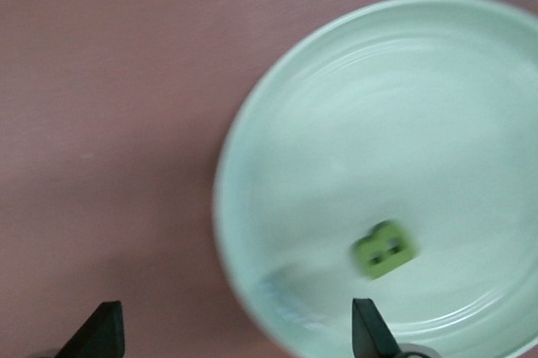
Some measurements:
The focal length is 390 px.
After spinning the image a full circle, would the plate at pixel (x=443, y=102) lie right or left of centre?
right
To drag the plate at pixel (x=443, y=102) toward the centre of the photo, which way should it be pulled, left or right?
left
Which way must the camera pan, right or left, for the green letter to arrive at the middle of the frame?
right
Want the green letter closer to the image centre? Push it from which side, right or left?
right
